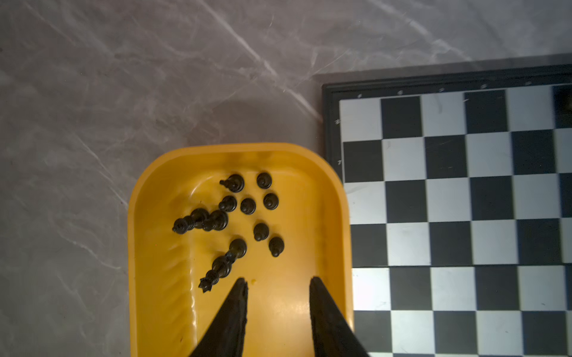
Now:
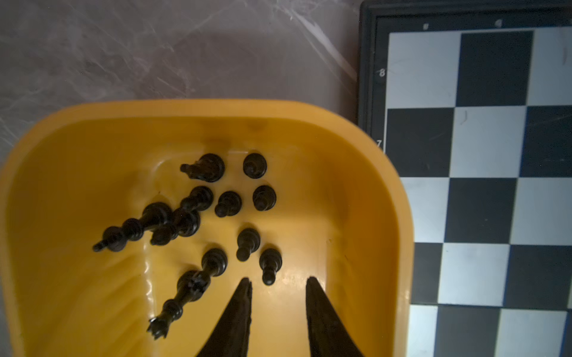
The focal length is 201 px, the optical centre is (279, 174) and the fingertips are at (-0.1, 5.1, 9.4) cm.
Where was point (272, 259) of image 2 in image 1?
[277, 243]
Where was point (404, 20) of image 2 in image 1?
[347, 93]
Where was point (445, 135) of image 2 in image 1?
[378, 155]
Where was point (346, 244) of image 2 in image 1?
[325, 228]
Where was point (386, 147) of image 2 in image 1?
[344, 164]
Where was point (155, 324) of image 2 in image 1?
[204, 282]
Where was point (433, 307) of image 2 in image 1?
[386, 269]
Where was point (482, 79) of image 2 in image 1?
[395, 123]
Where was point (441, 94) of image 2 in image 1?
[373, 132]
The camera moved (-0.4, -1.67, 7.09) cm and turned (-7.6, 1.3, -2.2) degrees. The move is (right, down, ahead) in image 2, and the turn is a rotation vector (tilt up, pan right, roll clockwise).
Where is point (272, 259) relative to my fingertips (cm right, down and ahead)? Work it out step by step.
Match in image 1: (277, 243)
Lens distortion: small
Without the rotation = (277, 243) rotated by (7.6, -1.3, 2.2) degrees = (271, 214)
Parallax in y = 214 - 259 = -45 px
Pixels from centre = 214 - 174 = 40 px
Depth = (focal length * move down - pixels from centre * move ahead) / parallax = (201 * (-1.67) - 40 * 7.09) / (-45) = (-335.67 - 283.6) / (-45) = -619.27 / (-45) = 13.8 cm
Right of the camera ~ -0.5 cm
Down from the camera ~ 5.4 cm
Offset = (right, down, depth) - fingertips = (-0.5, 5.4, 13.8) - (-0.1, 5.1, 9.4) = (-0.4, 0.3, 4.4) cm
If I closed now, would that point be between the fingertips? no
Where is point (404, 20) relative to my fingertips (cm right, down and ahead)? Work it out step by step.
Match in image 1: (347, 93)
Lens distortion: small
Without the rotation = (347, 93) rotated by (7.6, -1.3, 2.2) degrees = (350, 64)
Parallax in x = 350 - 404 = -54 px
Pixels from centre = 350 - 279 = 71 px
Depth = (focal length * move right - pixels from centre * move ahead) / parallax = (201 * (-0.4) - 71 * 7.09) / (-54) = (-80.4 - 503.39) / (-54) = -583.79 / (-54) = 10.8 cm
Right of the camera ~ 6.7 cm
Down from the camera ~ -7.8 cm
Offset = (right, down, depth) - fingertips = (6.7, -7.8, 10.8) - (-0.1, 5.1, 9.4) = (6.8, -12.9, 1.4) cm
If I closed now, would that point be between the fingertips? no
